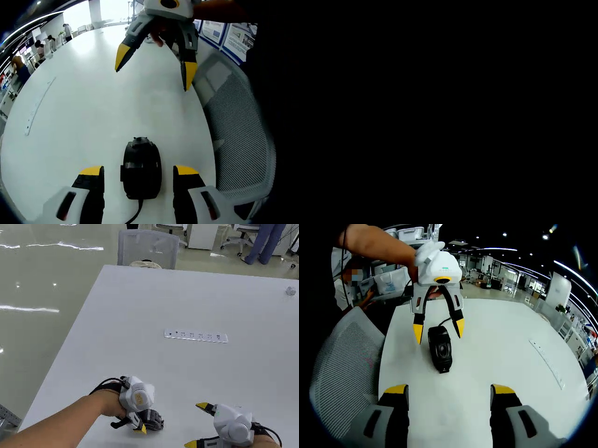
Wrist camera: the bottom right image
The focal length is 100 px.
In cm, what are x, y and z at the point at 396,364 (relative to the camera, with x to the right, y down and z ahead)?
(-14.7, 6.8, 23.7)

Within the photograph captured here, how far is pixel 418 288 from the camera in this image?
0.563 ft

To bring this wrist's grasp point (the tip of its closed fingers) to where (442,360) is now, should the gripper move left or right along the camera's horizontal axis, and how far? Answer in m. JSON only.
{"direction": "left", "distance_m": 0.021}

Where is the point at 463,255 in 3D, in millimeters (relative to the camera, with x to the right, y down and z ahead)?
(783, -4858, 4092)

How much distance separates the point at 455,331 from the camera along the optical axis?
1.154ft

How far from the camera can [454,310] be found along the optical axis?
207 mm

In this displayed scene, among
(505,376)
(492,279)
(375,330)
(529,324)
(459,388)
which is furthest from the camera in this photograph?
(492,279)

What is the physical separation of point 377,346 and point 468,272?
5.013 metres

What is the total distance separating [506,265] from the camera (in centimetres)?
370.2

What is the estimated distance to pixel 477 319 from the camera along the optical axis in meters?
0.426

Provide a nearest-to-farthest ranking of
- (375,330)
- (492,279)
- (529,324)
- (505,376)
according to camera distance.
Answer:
1. (505,376)
2. (375,330)
3. (529,324)
4. (492,279)

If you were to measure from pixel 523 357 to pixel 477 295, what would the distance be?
3089 millimetres

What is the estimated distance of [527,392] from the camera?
0.606ft

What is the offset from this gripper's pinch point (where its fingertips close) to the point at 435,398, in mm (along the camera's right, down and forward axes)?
(-36, 65, 59)

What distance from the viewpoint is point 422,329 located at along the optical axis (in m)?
0.209

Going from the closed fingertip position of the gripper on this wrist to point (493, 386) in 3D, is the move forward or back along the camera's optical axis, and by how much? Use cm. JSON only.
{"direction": "back", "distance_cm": 4.3}

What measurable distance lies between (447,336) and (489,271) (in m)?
5.416

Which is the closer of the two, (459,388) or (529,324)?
(459,388)

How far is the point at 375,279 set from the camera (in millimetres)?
655

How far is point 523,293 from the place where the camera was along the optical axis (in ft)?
13.118

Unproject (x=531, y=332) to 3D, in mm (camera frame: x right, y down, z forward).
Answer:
(450, -41, 406)

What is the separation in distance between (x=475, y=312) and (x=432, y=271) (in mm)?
394

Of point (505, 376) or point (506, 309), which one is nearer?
point (505, 376)

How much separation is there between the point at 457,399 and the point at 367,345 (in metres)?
0.300

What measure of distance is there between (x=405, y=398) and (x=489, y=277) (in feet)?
16.080

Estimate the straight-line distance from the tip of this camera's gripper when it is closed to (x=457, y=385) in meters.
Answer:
0.097

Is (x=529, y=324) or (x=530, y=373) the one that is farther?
(x=529, y=324)
